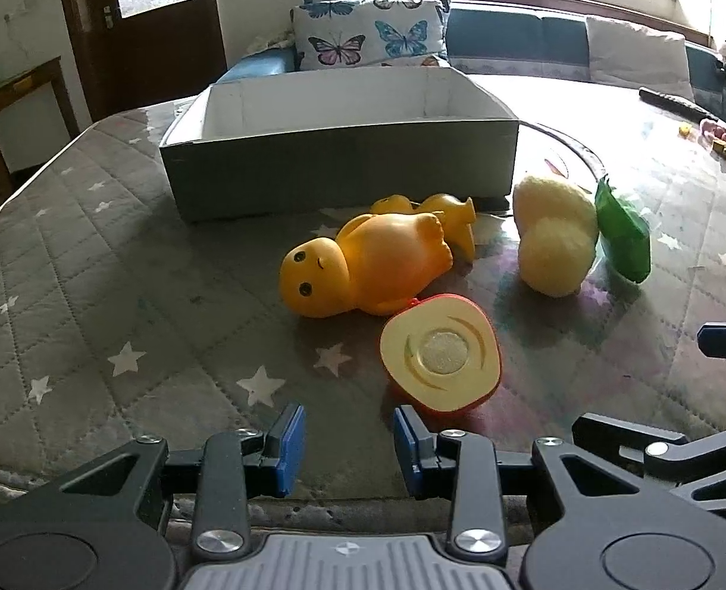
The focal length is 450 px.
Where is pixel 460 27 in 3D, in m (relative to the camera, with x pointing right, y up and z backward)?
(0.443, 1.195, -1.695)

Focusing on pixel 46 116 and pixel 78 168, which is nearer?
pixel 78 168

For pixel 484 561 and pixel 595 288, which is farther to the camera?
pixel 595 288

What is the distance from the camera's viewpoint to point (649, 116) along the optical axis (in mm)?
576

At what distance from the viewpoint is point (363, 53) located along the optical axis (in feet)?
5.061

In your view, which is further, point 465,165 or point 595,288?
point 465,165

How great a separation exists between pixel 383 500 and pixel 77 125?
107.69 inches

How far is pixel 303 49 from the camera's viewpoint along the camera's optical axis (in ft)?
5.149

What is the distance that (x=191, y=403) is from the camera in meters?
0.201

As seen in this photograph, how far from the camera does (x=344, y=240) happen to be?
228mm

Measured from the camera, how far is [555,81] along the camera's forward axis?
691mm

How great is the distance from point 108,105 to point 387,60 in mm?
1647

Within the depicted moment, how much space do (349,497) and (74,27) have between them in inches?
104.02

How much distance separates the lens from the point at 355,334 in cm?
23.1

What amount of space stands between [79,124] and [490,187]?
260.5 centimetres

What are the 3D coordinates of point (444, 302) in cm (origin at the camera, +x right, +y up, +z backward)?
(3.6, -0.3, -19.2)

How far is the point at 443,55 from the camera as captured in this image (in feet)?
5.175
